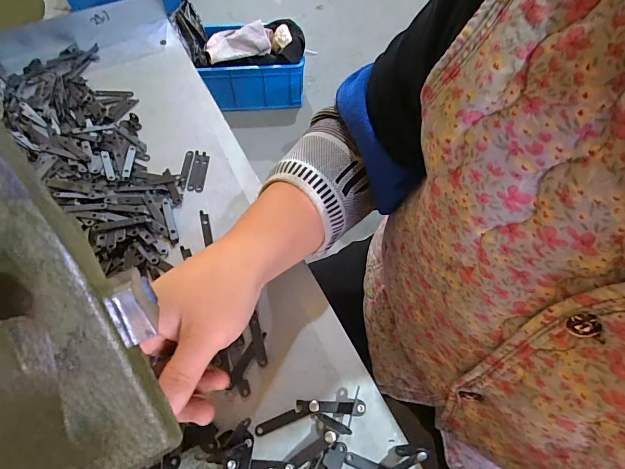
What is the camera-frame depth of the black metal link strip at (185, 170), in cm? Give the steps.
Edges: (191, 150), (181, 189)
Actual size across the line of sight ≈ 4.6 cm
Apparent size = √((191 − 181)² + (189 − 150)²) = 40 px
Focal length ≈ 360 px
Depth = focal length × actual size ÷ apparent size = 360 × 4.6 ÷ 40 = 41.4 cm
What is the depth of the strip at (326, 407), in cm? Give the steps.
Edges: (296, 407), (366, 407)
Actual size across the line of sight ≈ 5.6 cm
Apparent size = 366 − 296 = 70 px
Depth = focal length × actual size ÷ apparent size = 360 × 5.6 ÷ 70 = 28.8 cm
